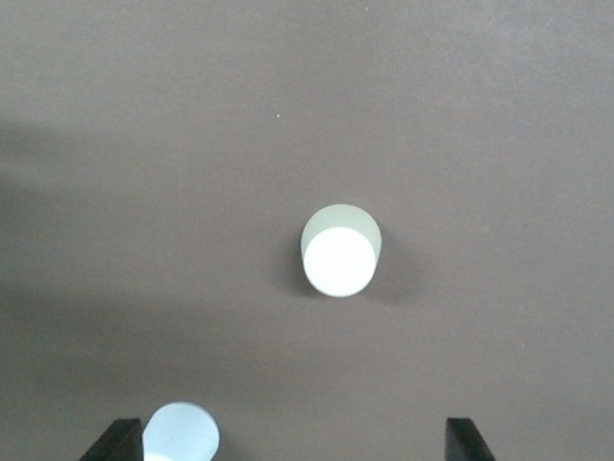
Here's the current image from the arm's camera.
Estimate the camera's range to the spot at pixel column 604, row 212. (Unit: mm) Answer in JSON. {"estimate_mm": 465}
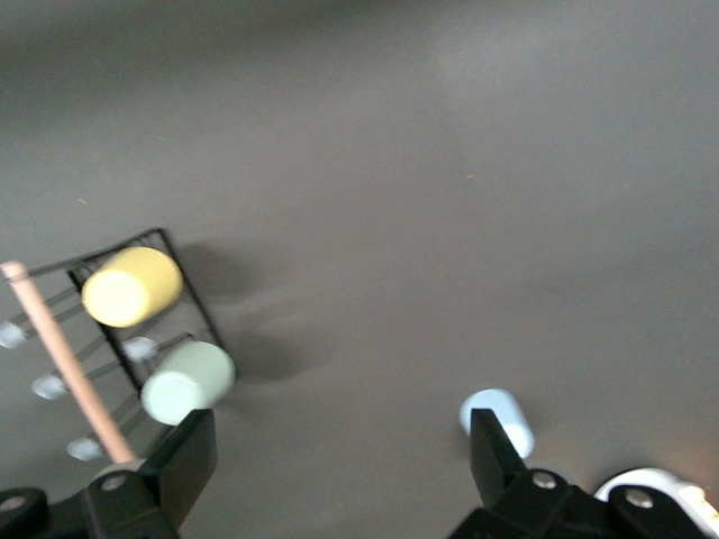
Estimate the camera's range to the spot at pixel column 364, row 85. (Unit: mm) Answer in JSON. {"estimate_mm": 534}
